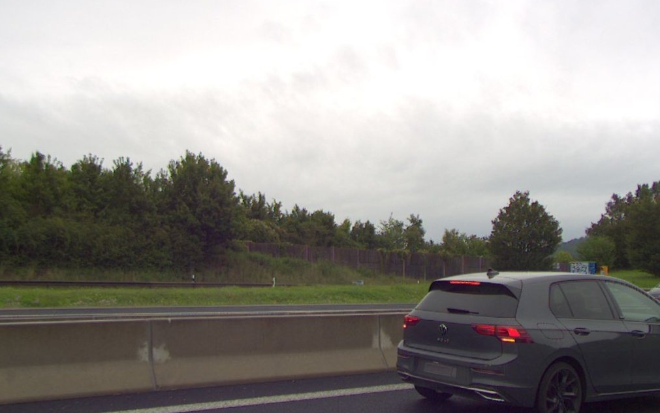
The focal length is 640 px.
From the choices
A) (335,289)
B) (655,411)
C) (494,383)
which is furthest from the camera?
(335,289)

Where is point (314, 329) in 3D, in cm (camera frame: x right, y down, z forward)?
(-22, 164, 882)

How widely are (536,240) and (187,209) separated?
97.8 ft

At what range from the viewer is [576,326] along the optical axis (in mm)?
6448

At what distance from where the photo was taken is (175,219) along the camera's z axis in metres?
55.4

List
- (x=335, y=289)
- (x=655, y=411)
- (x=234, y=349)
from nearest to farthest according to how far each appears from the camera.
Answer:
(x=655, y=411) → (x=234, y=349) → (x=335, y=289)

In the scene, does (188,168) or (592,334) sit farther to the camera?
(188,168)

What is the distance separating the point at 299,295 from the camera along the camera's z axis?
28311 millimetres

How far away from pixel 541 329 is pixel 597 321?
962 mm

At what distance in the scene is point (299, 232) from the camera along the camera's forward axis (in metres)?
75.8

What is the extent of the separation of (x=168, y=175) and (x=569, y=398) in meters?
55.0

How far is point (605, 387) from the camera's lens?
261 inches

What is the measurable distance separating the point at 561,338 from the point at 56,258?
46.7m

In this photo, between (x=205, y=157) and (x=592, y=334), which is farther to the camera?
(x=205, y=157)

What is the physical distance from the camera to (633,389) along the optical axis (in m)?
6.98

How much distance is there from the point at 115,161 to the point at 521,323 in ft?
172

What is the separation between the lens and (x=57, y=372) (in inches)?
261

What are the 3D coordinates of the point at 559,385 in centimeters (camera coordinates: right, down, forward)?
(217, 165, 626)

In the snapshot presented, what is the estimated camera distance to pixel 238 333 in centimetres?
807

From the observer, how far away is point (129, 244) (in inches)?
2024

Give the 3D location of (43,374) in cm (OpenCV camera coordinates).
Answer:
(-307, 172, 651)

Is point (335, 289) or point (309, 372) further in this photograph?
point (335, 289)

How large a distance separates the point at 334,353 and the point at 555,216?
174 ft
